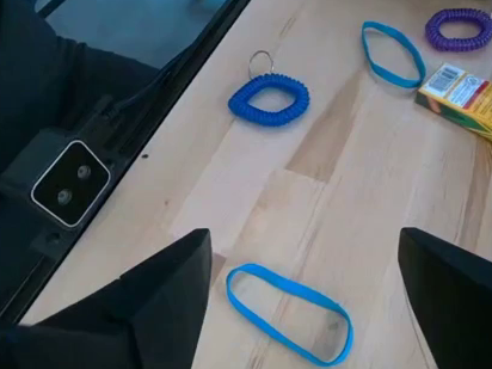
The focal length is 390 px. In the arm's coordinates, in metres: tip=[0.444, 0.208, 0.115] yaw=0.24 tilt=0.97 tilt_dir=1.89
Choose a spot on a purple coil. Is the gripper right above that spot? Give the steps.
Purple coil: pixel (455, 14)
Where the gripper would land: (322, 336)
Offset right in the picture ≈ 0.125 m
Offset up in the picture ≈ 0.243 m
Picture right, in the arm's axes = (cos(yaw), sin(yaw)) = (cos(0.24), sin(0.24)) = (0.971, 0.238)
Picture up, in the arm's axes = (-sin(yaw), cos(yaw)) = (-0.238, 0.971)
Move = offset right * picture right + offset up * picture up = 0.125 * (0.971, 0.238) + 0.243 * (-0.238, 0.971) = (0.064, 0.266) m
Target = tip + move = (0.444, 0.208) + (0.064, 0.266) = (0.508, 0.474) m
Length of the move = sqrt(0.064^2 + 0.266^2) = 0.274 m
Lined up (within 0.02 m)? 0.274 >= 0.02, so no
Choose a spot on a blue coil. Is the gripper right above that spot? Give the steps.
Blue coil: pixel (281, 81)
Where the gripper would land: (322, 336)
Offset right in the picture ≈ -0.020 m
Offset up in the picture ≈ 0.177 m
Picture right, in the arm's axes = (cos(yaw), sin(yaw)) = (cos(0.24), sin(0.24)) = (0.971, 0.238)
Picture up, in the arm's axes = (-sin(yaw), cos(yaw)) = (-0.238, 0.971)
Move = offset right * picture right + offset up * picture up = -0.020 * (0.971, 0.238) + 0.177 * (-0.238, 0.971) = (-0.062, 0.167) m
Target = tip + move = (0.444, 0.208) + (-0.062, 0.167) = (0.382, 0.375) m
Length of the move = sqrt((-0.062)^2 + 0.167^2) = 0.178 m
Lined up (within 0.02 m)? 0.178 >= 0.02, so no
